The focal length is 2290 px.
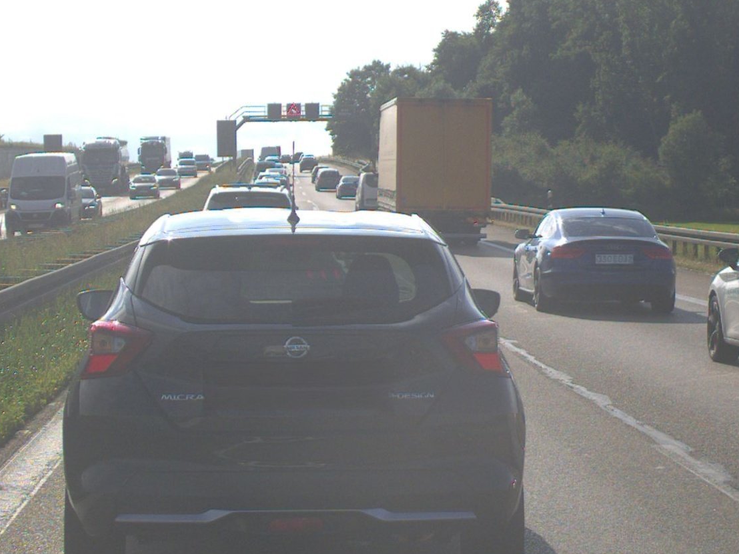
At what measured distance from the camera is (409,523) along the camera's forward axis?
8091 millimetres

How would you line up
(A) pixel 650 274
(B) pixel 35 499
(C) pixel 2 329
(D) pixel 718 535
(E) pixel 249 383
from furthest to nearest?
(A) pixel 650 274, (C) pixel 2 329, (B) pixel 35 499, (D) pixel 718 535, (E) pixel 249 383

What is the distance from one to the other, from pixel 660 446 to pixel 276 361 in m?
6.51

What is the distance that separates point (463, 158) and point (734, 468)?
4807cm

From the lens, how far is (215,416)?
26.8 feet

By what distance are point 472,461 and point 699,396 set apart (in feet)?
32.7

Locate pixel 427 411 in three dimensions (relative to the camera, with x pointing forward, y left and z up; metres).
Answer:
(8.26, -0.21, -0.48)

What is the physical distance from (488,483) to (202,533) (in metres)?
1.03

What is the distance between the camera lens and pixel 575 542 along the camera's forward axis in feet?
33.7

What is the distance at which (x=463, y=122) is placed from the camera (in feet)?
200

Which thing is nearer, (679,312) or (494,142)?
(679,312)

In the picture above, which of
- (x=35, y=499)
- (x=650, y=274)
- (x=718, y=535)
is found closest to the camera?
(x=718, y=535)

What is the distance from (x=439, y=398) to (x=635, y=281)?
21.2 metres

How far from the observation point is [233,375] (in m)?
8.17

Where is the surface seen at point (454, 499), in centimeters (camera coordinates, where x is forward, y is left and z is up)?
(809, -30, -78)

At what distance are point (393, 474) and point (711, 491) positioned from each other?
4178 millimetres

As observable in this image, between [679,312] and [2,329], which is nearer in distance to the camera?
[2,329]

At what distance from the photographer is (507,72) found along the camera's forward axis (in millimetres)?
60780

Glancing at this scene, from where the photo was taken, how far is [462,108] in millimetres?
60835

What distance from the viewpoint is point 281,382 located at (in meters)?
8.11

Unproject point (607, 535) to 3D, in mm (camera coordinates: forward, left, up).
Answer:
(10367, -1075, -1160)

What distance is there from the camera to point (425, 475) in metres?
8.16

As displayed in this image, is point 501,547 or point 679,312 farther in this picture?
point 679,312
